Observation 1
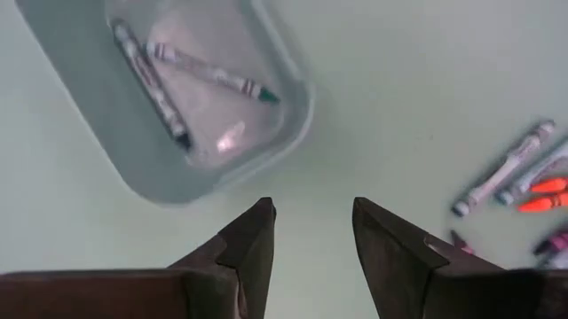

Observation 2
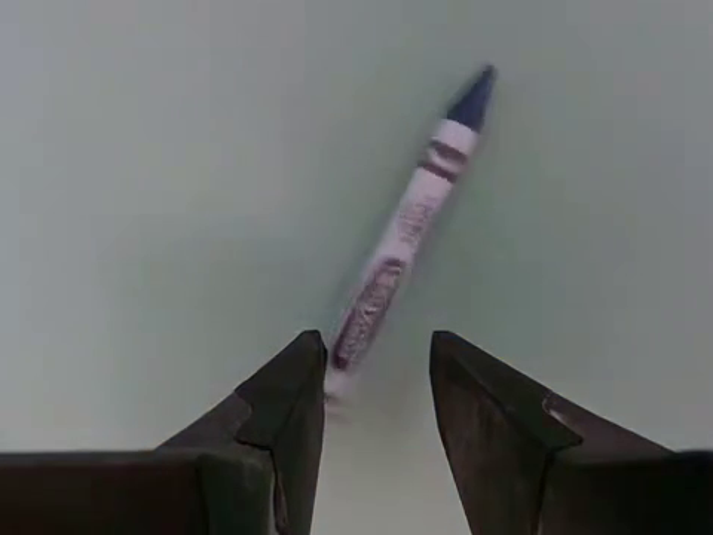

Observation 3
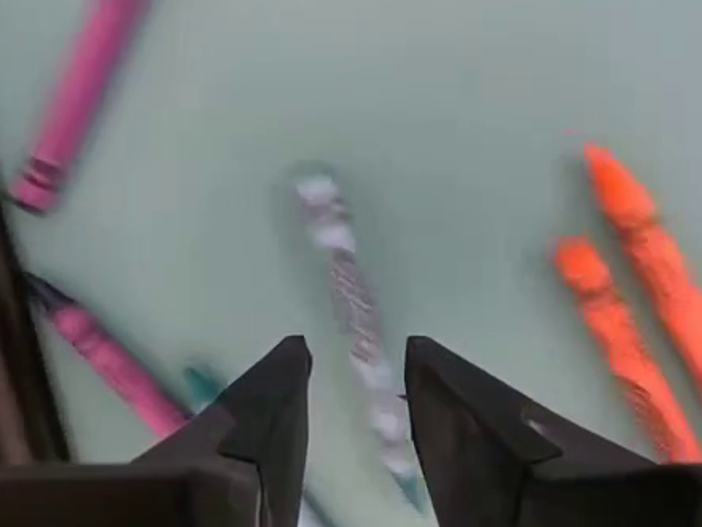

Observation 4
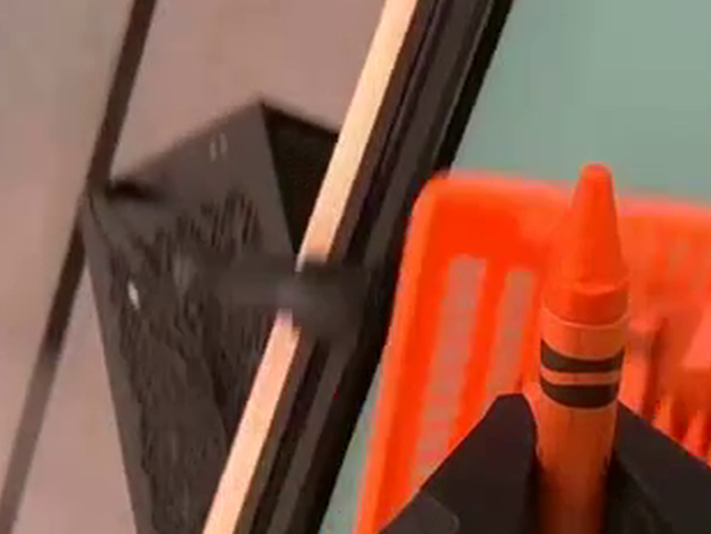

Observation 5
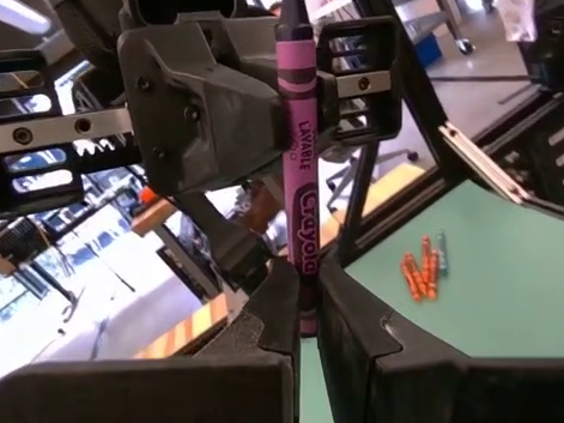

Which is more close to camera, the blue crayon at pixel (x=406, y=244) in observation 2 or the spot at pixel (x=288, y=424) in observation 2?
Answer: Should be the spot at pixel (x=288, y=424) in observation 2.
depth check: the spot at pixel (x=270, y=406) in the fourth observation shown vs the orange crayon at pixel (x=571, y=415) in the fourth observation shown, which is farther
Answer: Looks like the spot at pixel (x=270, y=406) in the fourth observation shown.
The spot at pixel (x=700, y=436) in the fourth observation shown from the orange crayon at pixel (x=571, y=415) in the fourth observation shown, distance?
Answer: Close to 116 mm.
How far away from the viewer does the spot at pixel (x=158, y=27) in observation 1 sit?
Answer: The spot at pixel (x=158, y=27) in observation 1 sits about 187 mm away.
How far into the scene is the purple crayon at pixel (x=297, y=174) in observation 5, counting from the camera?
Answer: Maybe 101 mm.
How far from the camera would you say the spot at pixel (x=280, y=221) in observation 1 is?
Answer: It's roughly 198 mm from the lens.
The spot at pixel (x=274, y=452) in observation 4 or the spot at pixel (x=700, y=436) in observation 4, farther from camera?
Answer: The more distant is the spot at pixel (x=274, y=452) in observation 4.
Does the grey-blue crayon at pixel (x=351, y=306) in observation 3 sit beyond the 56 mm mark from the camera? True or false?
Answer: true
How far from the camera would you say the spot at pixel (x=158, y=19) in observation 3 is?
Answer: It's roughly 110 mm from the lens.
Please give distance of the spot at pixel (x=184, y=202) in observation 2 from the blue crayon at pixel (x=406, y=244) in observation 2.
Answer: They're about 48 mm apart.
